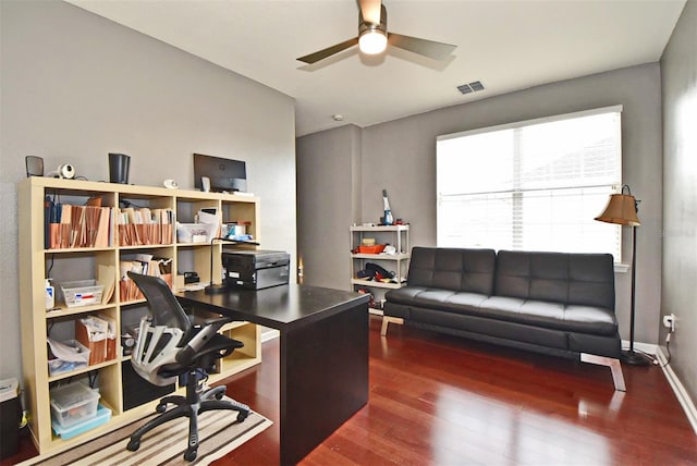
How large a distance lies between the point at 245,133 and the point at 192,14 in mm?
1114

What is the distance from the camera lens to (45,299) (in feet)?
5.77

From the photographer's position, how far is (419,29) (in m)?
2.44

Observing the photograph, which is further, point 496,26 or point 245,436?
point 496,26

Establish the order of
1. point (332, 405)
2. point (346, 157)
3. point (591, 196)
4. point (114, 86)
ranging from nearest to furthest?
1. point (332, 405)
2. point (114, 86)
3. point (591, 196)
4. point (346, 157)

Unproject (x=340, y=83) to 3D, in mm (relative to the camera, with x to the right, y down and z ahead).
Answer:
(-84, -1548, 3355)

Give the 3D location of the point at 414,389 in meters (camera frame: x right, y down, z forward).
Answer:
(0.49, 1.16, 2.40)

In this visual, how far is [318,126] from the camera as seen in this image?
4.84 metres

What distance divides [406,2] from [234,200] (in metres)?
1.94

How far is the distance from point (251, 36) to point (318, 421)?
2737 mm

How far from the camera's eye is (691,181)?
6.80 ft

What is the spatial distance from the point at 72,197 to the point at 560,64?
4.07 meters

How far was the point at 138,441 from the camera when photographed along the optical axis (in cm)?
176

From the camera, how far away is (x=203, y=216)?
104 inches

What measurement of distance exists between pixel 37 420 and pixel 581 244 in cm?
435

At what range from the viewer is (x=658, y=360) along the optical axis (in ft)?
9.04

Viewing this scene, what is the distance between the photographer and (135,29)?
2.44 meters

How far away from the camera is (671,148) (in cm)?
255

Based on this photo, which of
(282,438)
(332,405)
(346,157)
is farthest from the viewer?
(346,157)

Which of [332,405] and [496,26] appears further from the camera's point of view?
[496,26]

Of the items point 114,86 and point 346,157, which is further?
point 346,157

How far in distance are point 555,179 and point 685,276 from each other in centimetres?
146

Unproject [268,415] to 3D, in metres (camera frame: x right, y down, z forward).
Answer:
(-0.51, 1.17, 2.07)
